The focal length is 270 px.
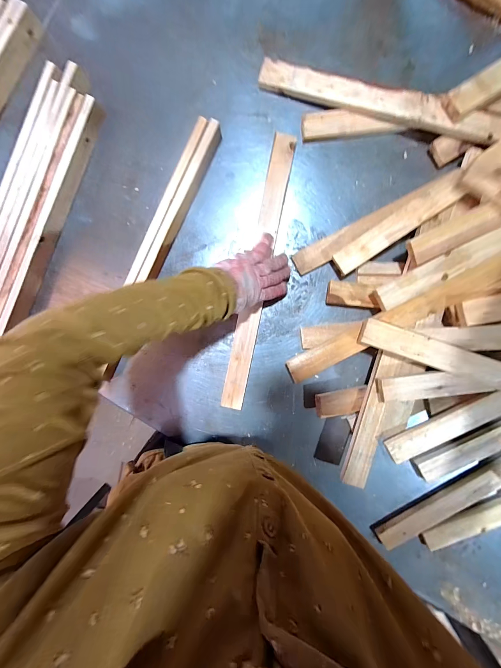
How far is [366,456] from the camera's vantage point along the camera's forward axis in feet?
1.56

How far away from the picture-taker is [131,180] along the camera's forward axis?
0.50 meters

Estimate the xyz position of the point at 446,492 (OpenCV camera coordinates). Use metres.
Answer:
(0.367, 0.297, 0.512)

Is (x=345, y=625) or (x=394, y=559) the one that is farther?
(x=394, y=559)

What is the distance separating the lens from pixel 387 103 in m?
0.45

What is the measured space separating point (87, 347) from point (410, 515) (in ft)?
2.04

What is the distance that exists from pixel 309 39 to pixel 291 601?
74.2 cm

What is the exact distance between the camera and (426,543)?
0.52 meters

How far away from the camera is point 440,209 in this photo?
0.44 metres

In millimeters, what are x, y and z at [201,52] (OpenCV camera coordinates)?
(-85, -492, 479)

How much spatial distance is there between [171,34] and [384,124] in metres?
0.40

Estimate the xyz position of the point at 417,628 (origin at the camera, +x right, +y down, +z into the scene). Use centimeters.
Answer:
(11.6, 20.5, 19.1)

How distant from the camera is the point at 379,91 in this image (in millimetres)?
443

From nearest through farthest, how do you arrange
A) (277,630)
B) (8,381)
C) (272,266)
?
(277,630) → (8,381) → (272,266)

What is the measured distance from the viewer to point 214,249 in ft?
1.67

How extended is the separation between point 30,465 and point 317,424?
0.45 m

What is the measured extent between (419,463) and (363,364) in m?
0.20

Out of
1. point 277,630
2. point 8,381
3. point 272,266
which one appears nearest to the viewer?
point 277,630

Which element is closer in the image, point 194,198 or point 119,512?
point 119,512

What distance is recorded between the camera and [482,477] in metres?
0.51

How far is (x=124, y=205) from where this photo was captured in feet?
1.67

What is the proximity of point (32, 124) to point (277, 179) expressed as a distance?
0.42 meters

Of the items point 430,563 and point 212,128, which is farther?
point 430,563
